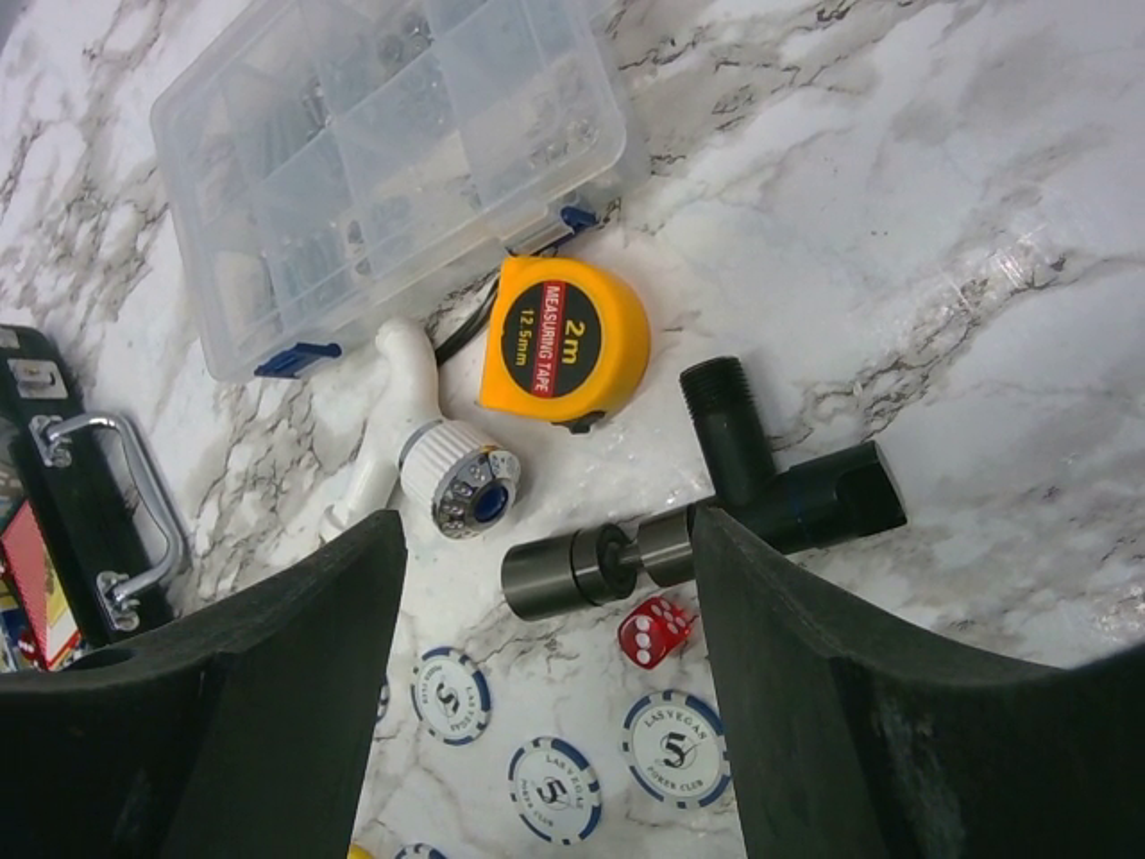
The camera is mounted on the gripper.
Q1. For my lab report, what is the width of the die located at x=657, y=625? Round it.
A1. 2 centimeters

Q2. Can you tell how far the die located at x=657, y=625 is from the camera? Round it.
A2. 23 centimeters

